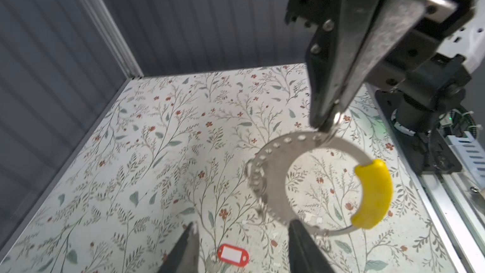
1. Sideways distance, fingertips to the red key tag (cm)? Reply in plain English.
The arm's lateral step to align the jaws with the red key tag is 1.5 centimetres left.
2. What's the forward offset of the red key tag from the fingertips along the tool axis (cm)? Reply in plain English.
In the pointing direction, the distance still to close between the jaws and the red key tag is 13.5 centimetres.
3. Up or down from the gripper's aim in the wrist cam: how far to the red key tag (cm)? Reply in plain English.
Relative to where the jaws point in the wrist view, the red key tag is 23.7 centimetres down.
